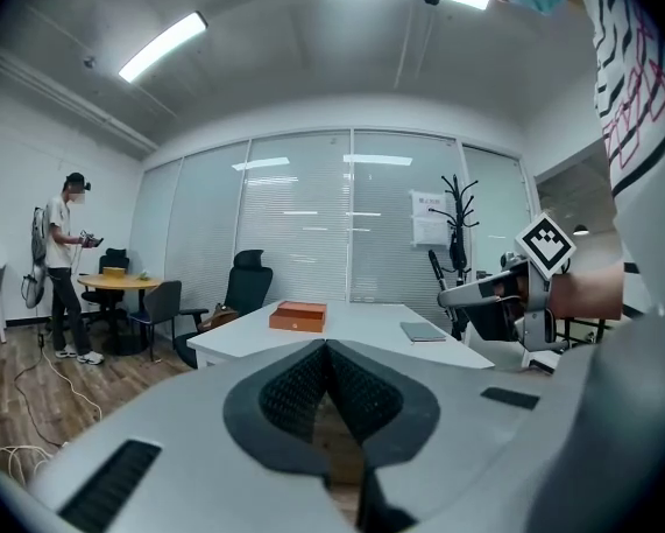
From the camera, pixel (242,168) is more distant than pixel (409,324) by 73cm.
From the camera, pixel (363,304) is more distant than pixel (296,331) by 64cm.
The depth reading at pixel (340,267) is 149cm.
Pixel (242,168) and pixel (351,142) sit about 116cm from each other.
